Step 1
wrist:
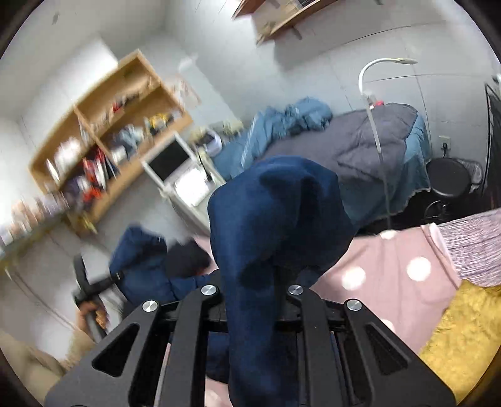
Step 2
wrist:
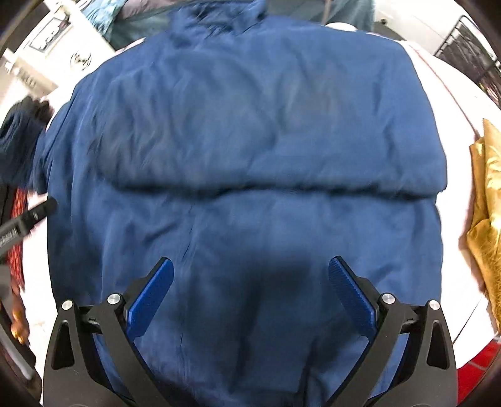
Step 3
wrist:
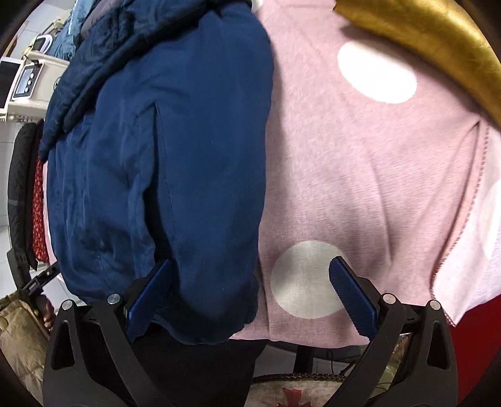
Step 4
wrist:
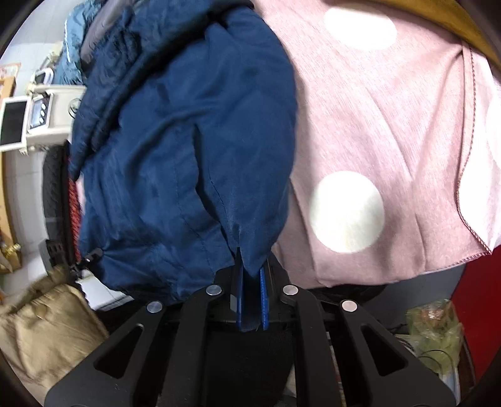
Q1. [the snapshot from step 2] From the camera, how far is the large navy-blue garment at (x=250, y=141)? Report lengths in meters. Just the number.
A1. 0.15

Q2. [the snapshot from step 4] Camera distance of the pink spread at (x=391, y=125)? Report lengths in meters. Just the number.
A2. 0.12

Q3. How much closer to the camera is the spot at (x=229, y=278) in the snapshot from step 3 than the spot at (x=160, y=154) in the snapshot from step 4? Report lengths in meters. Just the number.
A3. 0.07

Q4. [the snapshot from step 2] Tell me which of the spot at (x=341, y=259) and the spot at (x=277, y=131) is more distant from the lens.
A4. spot at (x=277, y=131)

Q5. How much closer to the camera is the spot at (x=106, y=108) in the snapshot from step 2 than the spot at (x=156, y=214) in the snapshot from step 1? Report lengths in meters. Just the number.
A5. 1.55

